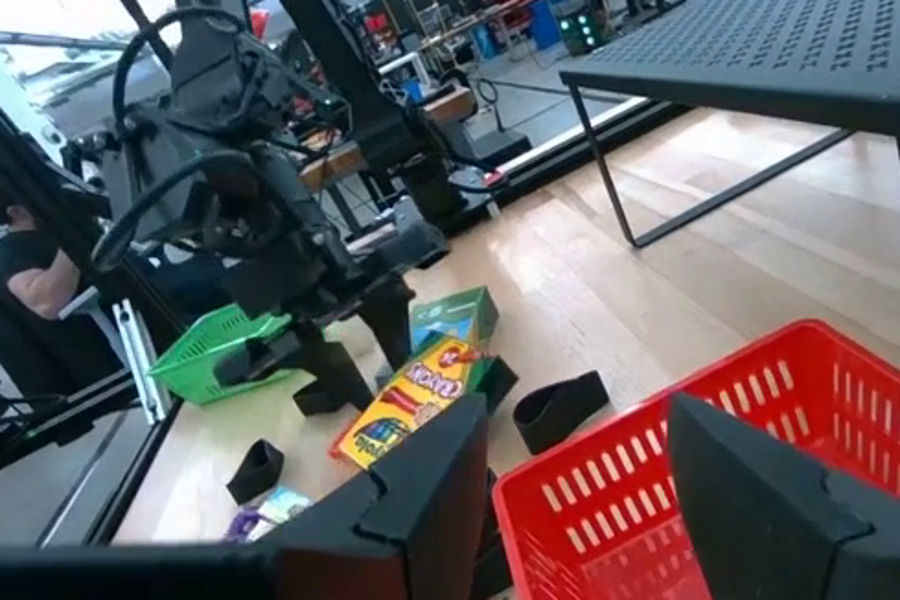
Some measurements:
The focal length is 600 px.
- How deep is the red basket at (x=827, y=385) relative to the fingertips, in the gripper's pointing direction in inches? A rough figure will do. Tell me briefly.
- Looks like 5 inches.
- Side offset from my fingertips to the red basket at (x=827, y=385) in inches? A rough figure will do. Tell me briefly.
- My estimate is 4 inches to the right.
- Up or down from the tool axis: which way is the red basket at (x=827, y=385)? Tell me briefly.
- Move the gripper down.
